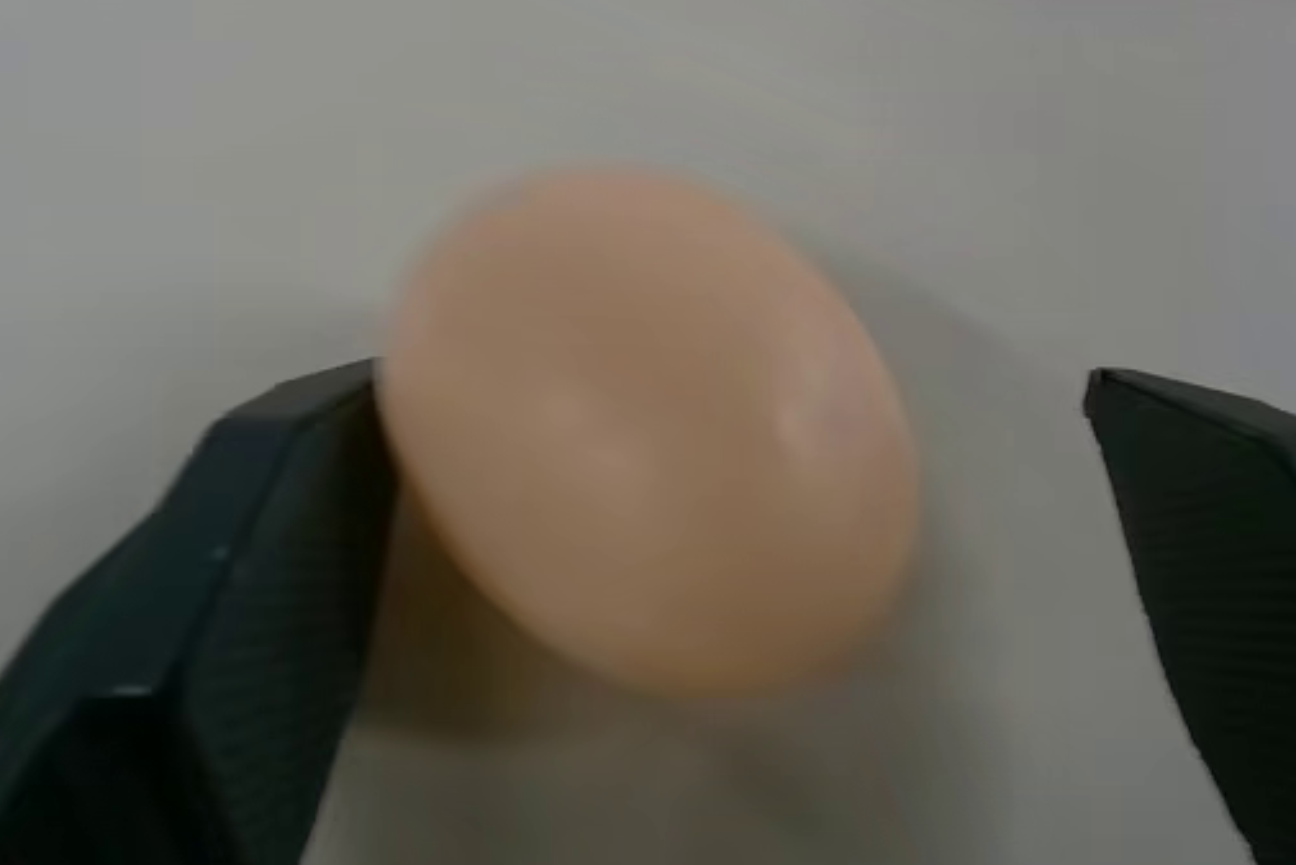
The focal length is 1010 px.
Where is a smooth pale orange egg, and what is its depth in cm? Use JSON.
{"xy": [648, 424], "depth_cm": 8.0}
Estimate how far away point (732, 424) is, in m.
0.081
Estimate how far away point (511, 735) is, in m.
0.092
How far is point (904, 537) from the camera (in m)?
0.090
